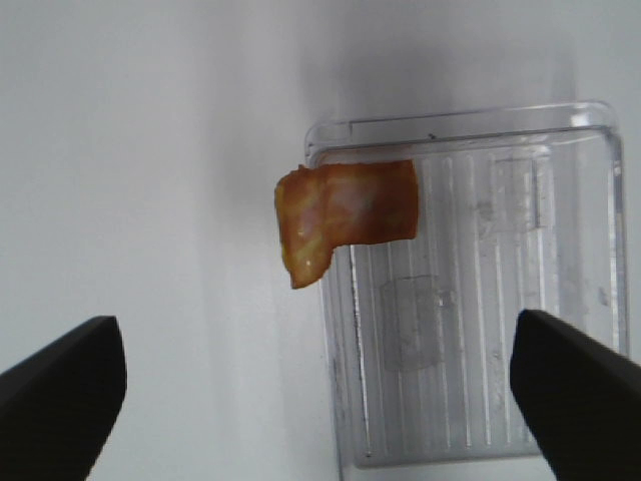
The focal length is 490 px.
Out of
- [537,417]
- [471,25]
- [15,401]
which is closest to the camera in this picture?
[15,401]

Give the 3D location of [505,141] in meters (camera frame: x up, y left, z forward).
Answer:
(0.040, -0.098, 0.260)

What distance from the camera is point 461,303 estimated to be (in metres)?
0.269

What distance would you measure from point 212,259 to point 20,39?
0.491 ft

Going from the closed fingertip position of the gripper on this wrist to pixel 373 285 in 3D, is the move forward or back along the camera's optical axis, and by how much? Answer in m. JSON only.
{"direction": "forward", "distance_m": 0.147}

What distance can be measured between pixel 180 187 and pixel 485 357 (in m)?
0.188

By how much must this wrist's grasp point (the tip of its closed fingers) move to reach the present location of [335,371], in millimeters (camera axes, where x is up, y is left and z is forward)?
(-52, -9, 152)

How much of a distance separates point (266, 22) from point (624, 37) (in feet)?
0.604

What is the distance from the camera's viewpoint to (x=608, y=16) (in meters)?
0.256

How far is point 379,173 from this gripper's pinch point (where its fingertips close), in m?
0.153

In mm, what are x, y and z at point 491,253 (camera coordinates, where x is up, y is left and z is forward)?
(-18, -93, 266)

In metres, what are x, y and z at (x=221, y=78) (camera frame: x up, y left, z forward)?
(0.073, 0.050, 0.258)

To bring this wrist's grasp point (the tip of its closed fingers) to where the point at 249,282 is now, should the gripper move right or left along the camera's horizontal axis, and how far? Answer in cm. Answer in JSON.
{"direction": "left", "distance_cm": 3.7}

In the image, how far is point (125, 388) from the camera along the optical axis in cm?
12.1

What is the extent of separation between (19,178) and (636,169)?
0.324 meters

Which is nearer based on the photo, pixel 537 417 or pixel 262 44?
pixel 537 417

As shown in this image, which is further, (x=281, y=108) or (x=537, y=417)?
(x=281, y=108)

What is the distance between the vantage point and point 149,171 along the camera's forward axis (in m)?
0.263

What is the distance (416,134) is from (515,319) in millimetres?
124

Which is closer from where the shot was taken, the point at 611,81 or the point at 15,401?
the point at 15,401

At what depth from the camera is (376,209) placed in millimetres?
259

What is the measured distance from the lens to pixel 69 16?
0.256 metres

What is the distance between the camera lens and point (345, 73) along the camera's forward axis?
0.848ft

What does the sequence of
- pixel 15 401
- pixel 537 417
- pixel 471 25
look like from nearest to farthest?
1. pixel 15 401
2. pixel 537 417
3. pixel 471 25

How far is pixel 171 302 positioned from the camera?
26.9 centimetres

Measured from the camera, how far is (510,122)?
22.6cm

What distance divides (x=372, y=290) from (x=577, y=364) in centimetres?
17.4
